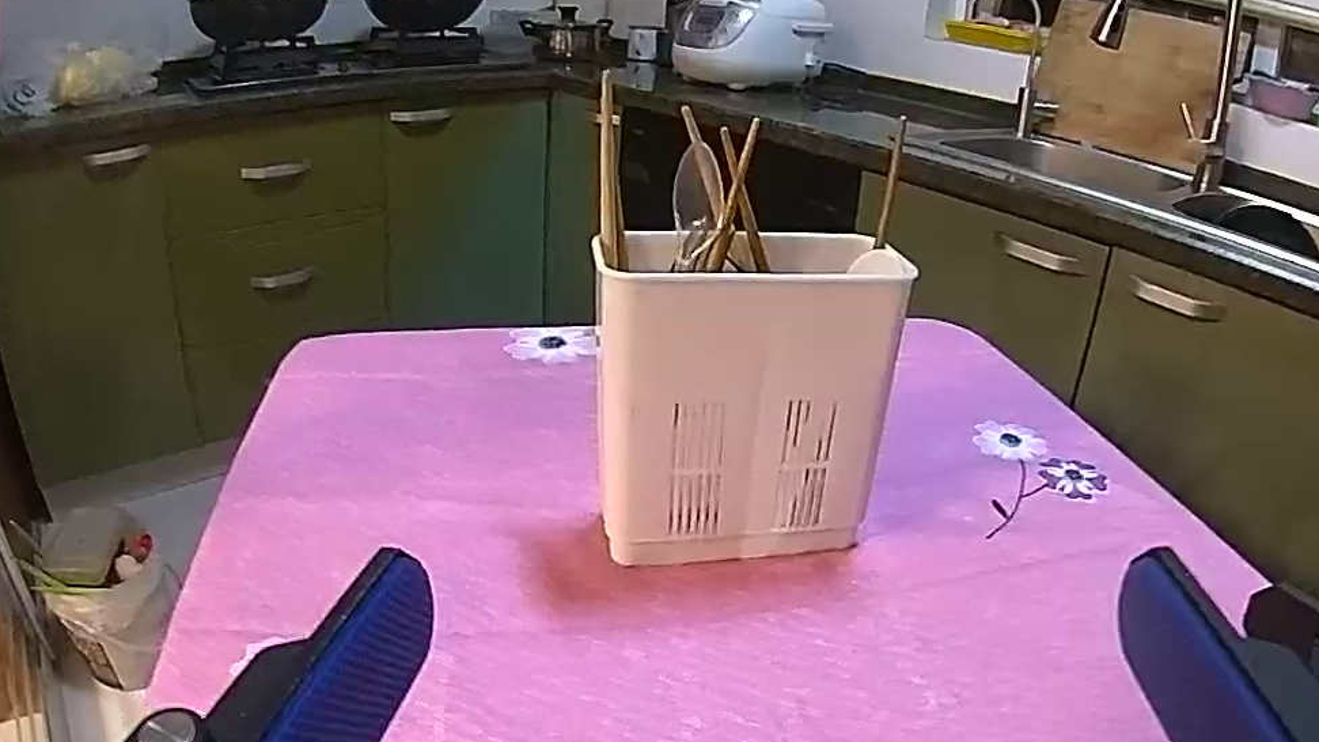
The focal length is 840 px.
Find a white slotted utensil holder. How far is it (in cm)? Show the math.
Position in the image: (749, 394)
Edges: (599, 398), (887, 398)
Size in pixels = 887 - 599 = 288 px
True size ~ 13.7 cm
Depth = focal length * true size / size in pixels = 840 * 13.7 / 288 = 40.0 cm
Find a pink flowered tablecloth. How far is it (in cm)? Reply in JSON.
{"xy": [728, 739], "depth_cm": 31.3}
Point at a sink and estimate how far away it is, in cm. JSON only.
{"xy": [1068, 151], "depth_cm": 139.3}
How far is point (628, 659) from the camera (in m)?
0.349
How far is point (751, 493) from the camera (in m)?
0.407
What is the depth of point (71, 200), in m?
1.094
